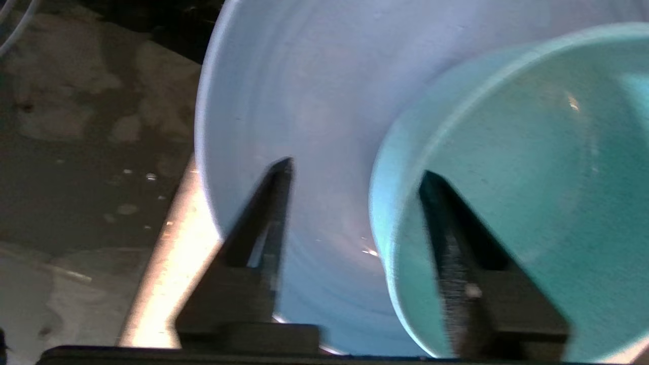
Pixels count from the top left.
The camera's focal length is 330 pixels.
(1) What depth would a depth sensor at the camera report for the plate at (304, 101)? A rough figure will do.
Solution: The plate at (304, 101) sits about 15 cm away.
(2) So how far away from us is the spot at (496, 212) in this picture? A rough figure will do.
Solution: Roughly 17 cm.
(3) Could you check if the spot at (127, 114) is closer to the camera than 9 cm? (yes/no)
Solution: no
